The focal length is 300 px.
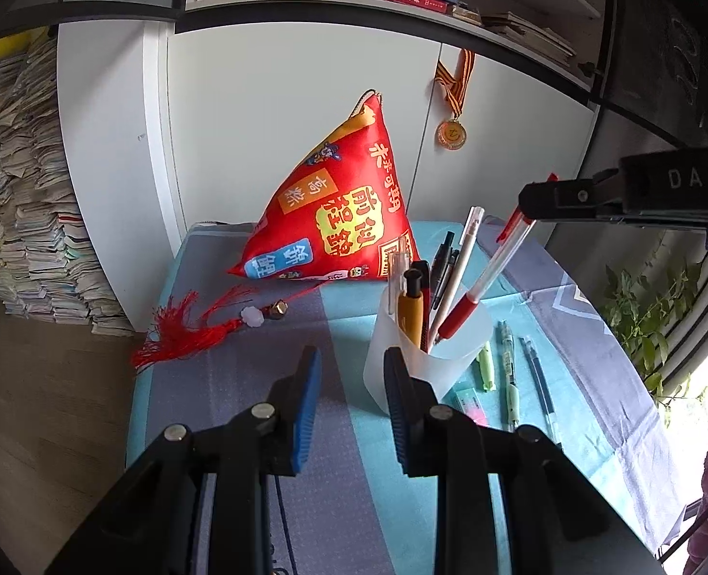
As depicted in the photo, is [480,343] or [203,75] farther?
[203,75]

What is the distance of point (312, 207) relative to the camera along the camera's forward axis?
236mm

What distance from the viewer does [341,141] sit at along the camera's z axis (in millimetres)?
247

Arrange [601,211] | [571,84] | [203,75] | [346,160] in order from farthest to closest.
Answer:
[571,84], [203,75], [346,160], [601,211]

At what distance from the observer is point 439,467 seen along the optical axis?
0.066 meters

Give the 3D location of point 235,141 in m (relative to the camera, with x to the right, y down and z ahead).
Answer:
(-0.231, -0.282, 0.490)

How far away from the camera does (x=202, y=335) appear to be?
240 mm

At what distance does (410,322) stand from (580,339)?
0.306m

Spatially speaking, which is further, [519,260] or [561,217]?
[519,260]

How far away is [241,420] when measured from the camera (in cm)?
7.4

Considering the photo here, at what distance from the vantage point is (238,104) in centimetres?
44.0

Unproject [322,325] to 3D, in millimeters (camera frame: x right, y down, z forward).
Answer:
(-30, 36, 279)

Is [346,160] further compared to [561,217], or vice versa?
[346,160]

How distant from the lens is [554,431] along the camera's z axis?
20.8 centimetres

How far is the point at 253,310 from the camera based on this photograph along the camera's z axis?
10.86 inches

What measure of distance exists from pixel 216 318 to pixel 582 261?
97.7cm

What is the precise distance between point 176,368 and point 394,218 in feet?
0.800

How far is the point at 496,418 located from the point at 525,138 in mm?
662

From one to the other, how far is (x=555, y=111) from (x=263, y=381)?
0.831 metres

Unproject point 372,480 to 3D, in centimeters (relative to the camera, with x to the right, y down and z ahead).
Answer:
(1.3, 13.8, 17.9)

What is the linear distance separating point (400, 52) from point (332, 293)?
18.49 inches

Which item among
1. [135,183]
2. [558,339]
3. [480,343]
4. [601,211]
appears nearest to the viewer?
[601,211]

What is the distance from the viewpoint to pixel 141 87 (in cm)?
31.4
